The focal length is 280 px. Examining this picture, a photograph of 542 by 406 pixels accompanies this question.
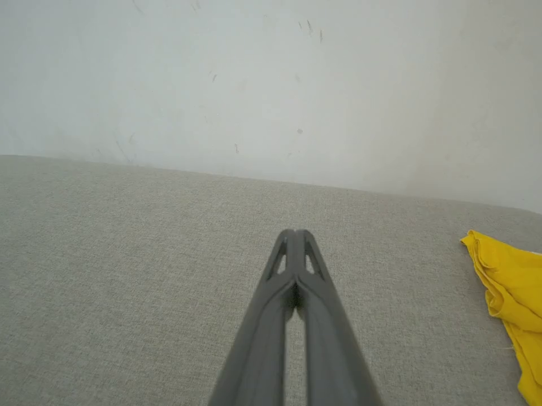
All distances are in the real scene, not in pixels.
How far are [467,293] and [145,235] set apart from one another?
0.322 metres

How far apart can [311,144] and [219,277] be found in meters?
0.338

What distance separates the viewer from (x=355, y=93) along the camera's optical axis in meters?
0.449

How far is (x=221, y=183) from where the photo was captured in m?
0.424

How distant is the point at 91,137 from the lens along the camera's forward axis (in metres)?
0.627

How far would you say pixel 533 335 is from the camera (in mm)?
195

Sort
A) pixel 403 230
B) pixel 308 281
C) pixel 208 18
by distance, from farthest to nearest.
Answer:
pixel 208 18
pixel 403 230
pixel 308 281

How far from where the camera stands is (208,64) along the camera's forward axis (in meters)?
0.479

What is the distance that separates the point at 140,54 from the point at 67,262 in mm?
388

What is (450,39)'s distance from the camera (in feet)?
1.221

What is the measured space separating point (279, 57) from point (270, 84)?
46 mm

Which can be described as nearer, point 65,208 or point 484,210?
point 65,208

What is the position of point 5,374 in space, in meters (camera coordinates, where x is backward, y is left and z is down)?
(-0.191, 0.178, 0.115)

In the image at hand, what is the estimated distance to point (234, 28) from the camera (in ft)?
1.434

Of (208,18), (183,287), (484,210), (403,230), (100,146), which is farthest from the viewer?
(100,146)

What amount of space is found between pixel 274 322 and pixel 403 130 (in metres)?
0.482

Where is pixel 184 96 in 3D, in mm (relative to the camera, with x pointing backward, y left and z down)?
(-524, 157, -195)

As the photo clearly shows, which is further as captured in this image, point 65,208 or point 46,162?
point 46,162

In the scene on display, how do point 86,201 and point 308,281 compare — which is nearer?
point 308,281

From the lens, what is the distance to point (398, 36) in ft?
1.273

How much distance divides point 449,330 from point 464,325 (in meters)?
0.017

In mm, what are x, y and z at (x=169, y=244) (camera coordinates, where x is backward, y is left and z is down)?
(-293, 102, 42)

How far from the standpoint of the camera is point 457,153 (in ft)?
1.511
